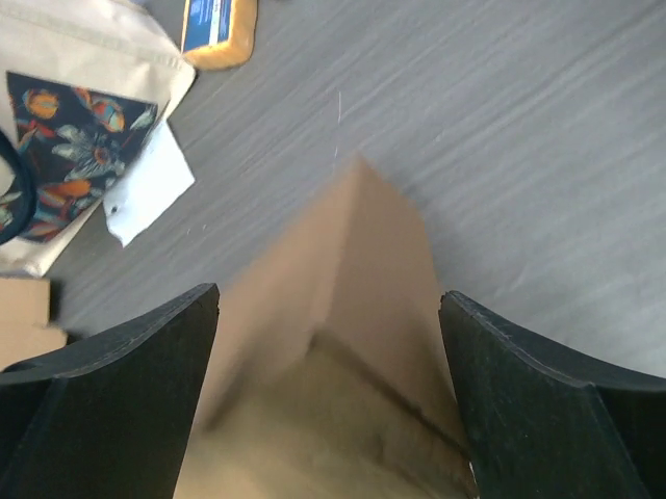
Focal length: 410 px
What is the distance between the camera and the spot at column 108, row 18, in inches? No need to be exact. 15 inches
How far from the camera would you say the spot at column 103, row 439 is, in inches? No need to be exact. 3 inches
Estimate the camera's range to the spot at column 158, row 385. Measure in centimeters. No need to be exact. 10 centimeters
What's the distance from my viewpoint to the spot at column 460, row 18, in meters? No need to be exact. 0.32 meters
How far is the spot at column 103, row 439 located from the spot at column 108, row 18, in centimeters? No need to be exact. 45 centimeters
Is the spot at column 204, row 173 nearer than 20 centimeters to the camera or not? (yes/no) no
